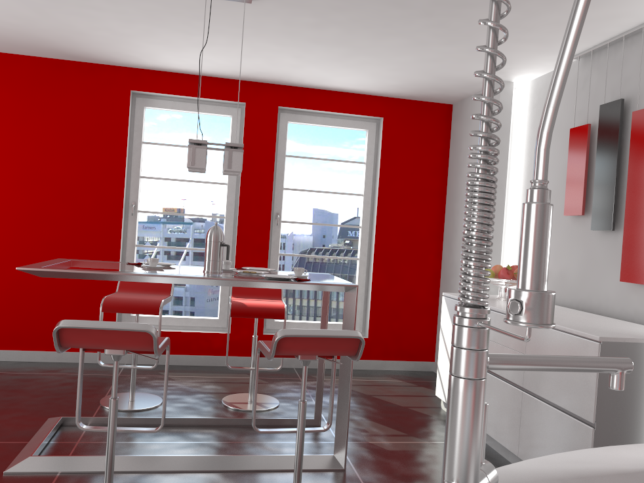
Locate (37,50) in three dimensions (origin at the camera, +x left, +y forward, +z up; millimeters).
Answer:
(2336, 4751, 1564)

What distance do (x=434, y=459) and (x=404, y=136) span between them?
3.14 meters

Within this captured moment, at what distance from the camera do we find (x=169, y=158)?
17.3 feet

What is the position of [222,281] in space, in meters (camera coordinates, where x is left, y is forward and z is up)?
(0.51, 2.99, -0.21)

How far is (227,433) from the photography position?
3.56m

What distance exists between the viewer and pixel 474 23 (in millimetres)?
3533

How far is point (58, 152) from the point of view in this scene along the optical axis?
196 inches

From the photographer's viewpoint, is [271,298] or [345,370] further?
[271,298]

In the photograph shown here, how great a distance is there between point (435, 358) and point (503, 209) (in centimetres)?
172

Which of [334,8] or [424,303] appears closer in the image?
[334,8]

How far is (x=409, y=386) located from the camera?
500cm

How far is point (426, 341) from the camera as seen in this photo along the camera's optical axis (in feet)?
18.6

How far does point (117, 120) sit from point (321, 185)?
1.91m

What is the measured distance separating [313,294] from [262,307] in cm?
153

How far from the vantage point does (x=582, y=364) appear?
672 mm

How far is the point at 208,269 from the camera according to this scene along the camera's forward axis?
129 inches

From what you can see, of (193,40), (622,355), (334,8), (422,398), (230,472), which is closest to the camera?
(622,355)

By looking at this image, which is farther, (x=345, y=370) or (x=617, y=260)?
(x=617, y=260)

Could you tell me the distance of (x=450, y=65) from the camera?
14.5 feet

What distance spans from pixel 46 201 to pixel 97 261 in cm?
183

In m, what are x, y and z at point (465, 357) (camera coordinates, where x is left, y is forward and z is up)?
(-0.16, 0.64, -0.13)

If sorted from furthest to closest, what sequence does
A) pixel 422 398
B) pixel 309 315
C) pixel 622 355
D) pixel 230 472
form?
1. pixel 309 315
2. pixel 422 398
3. pixel 230 472
4. pixel 622 355

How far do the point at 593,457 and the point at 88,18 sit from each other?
13.1 ft
